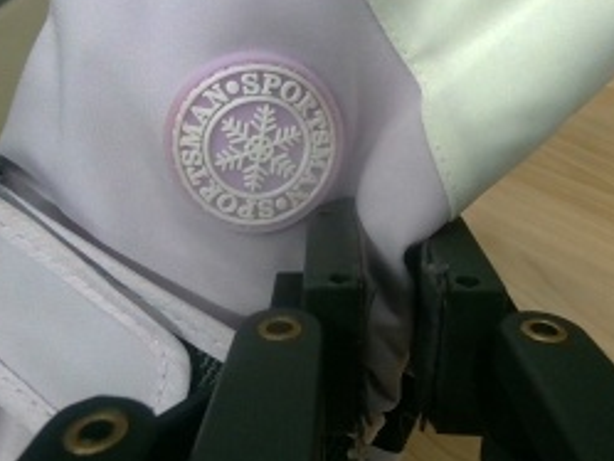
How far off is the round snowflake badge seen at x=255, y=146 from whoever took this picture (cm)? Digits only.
8.9
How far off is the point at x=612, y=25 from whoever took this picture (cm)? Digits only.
7.9
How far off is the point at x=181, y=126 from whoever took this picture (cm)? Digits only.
8.7
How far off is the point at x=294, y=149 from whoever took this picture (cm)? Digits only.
8.9
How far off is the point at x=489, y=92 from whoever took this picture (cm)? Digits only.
8.3
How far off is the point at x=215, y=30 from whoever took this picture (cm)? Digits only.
8.5
